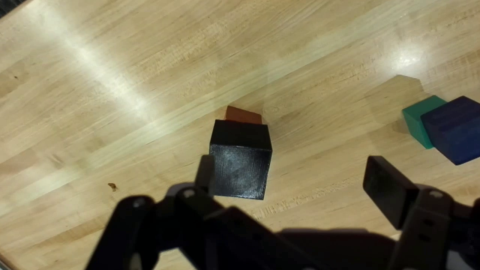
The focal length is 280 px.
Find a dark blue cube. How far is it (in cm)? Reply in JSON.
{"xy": [455, 129], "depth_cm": 29.7}
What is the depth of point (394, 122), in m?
0.39
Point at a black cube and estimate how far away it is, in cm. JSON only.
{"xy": [240, 169], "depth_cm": 29.7}
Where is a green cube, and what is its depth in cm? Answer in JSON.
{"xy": [416, 118], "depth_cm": 35.3}
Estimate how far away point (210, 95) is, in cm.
38.8
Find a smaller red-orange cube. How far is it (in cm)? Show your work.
Pixel: (243, 114)
Endpoints: (226, 112), (262, 119)
Apparent size = sqrt((262 - 226)^2 + (119 - 112)^2) = 37 px
Physical size ≈ 5.3 cm
Depth = focal length * physical size / apparent size = 280 * 5.3 / 37 = 40.1 cm
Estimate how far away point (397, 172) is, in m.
0.13
